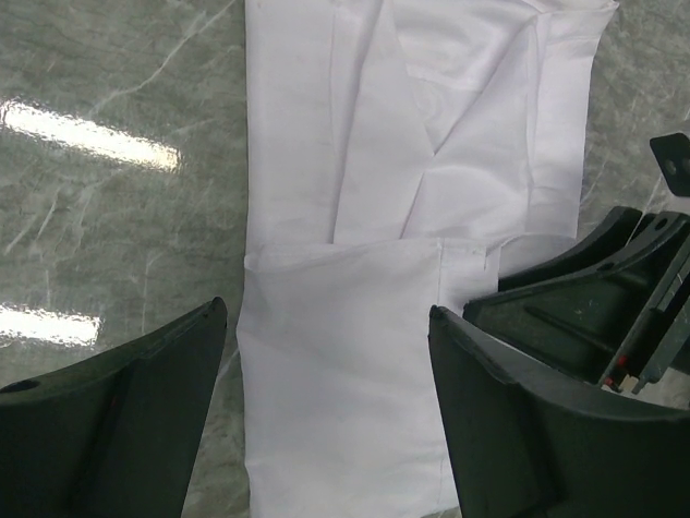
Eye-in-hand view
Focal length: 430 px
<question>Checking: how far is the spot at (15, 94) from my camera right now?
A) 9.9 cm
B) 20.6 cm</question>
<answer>B</answer>
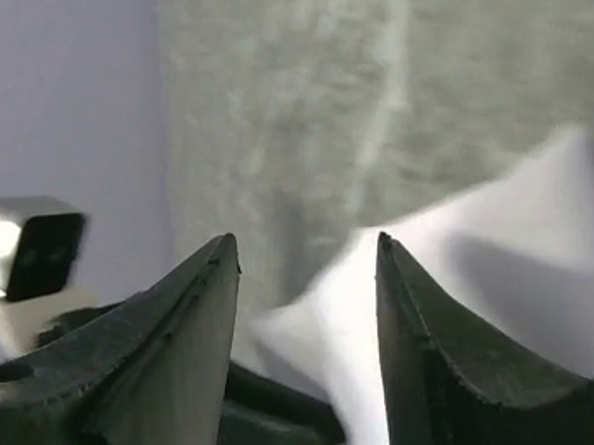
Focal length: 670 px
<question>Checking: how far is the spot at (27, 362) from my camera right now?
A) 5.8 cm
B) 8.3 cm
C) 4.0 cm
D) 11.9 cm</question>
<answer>B</answer>
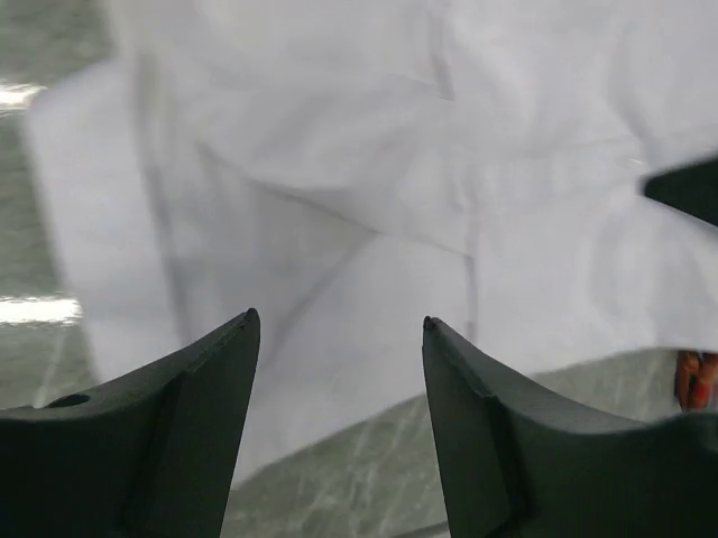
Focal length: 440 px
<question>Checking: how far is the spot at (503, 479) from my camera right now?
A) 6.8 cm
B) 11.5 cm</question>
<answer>A</answer>
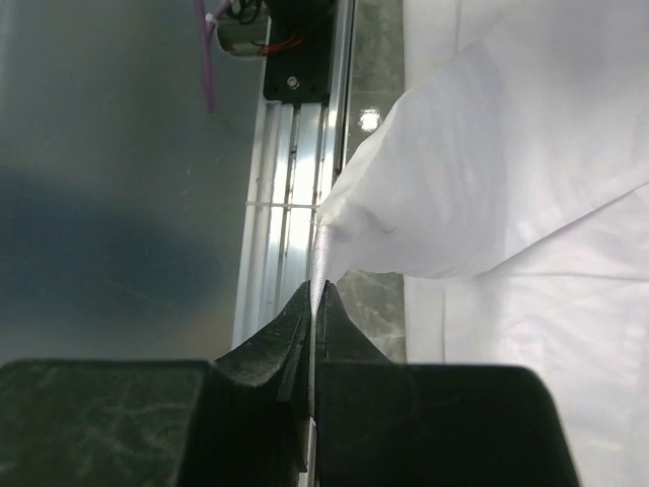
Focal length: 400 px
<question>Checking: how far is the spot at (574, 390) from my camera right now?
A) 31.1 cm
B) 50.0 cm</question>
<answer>A</answer>
